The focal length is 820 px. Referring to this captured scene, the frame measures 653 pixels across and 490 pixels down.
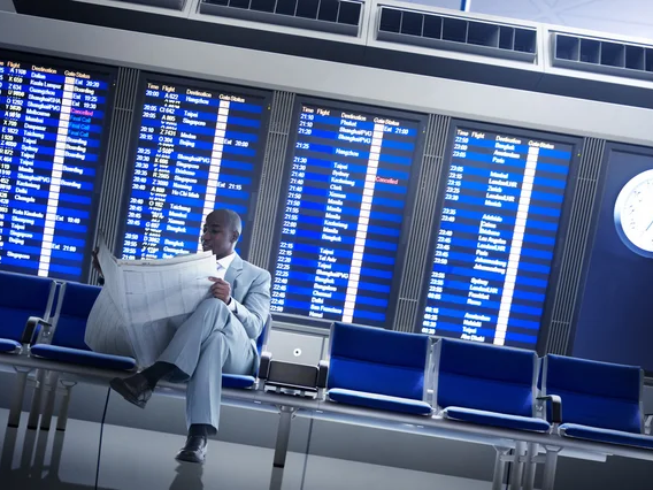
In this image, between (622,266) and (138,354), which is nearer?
(138,354)

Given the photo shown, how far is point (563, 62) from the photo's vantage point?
6.17 meters

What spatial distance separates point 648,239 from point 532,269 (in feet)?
2.99

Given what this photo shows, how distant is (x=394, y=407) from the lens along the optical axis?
4636 mm

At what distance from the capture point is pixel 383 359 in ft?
17.5

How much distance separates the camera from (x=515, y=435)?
4.57 m

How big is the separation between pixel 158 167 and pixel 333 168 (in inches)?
52.8

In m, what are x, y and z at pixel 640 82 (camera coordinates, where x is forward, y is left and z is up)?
(6.21, -2.39, 1.24)

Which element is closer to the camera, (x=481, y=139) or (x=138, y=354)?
(x=138, y=354)

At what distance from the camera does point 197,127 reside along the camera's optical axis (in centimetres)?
622

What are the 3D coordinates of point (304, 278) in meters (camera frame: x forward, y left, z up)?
(6.20, 0.17, -0.26)

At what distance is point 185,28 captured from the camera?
6.23m

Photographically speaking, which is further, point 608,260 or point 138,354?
point 608,260

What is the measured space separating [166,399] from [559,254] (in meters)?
3.10

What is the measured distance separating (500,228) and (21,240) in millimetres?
3636

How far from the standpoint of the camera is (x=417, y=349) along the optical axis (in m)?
5.38

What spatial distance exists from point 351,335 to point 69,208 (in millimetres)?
2423

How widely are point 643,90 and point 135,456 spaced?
14.9 feet

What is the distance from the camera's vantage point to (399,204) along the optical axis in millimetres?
6203

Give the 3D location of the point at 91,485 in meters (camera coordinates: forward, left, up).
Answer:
(3.45, 1.00, -1.02)

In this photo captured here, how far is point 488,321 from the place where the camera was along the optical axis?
20.3ft
